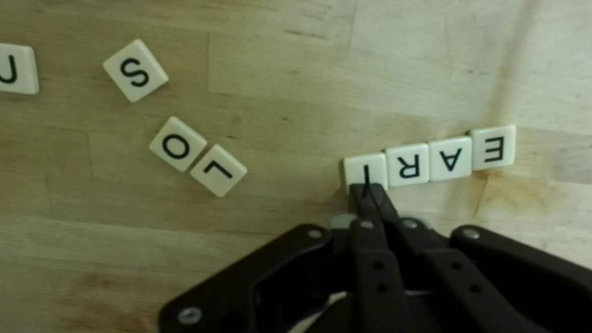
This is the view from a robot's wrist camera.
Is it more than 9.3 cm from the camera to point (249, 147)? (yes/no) Yes.
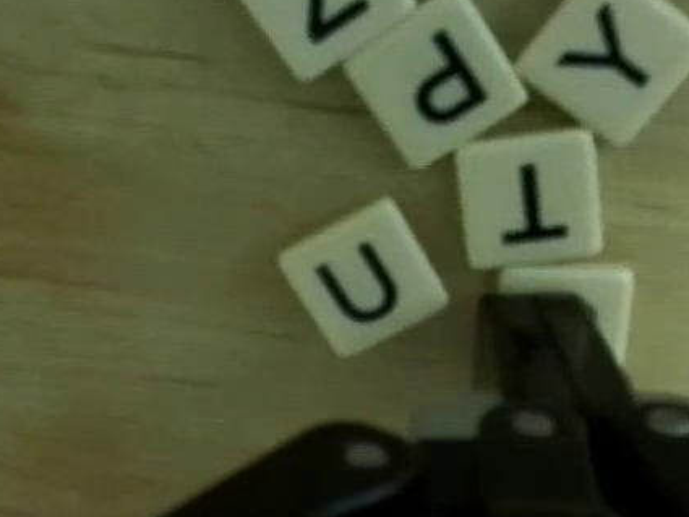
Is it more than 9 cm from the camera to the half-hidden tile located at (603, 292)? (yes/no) Yes.
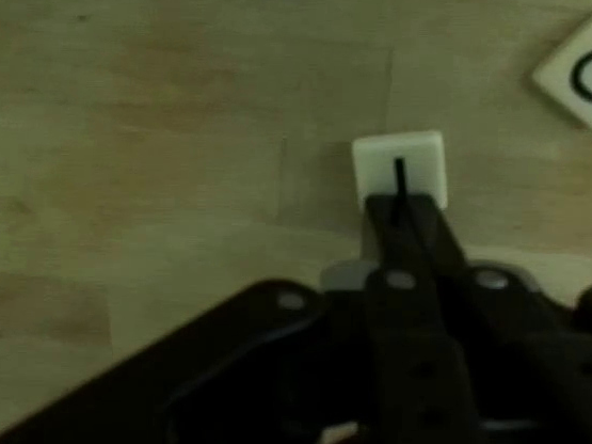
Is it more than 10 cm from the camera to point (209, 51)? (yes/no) Yes.
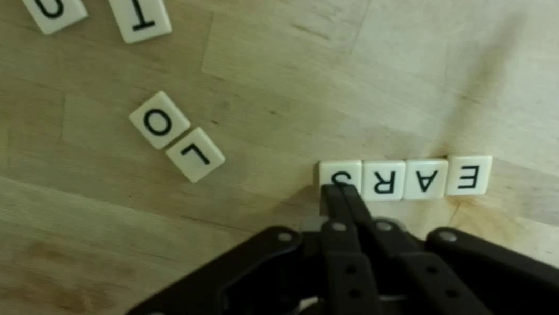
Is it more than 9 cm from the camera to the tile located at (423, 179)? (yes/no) Yes.
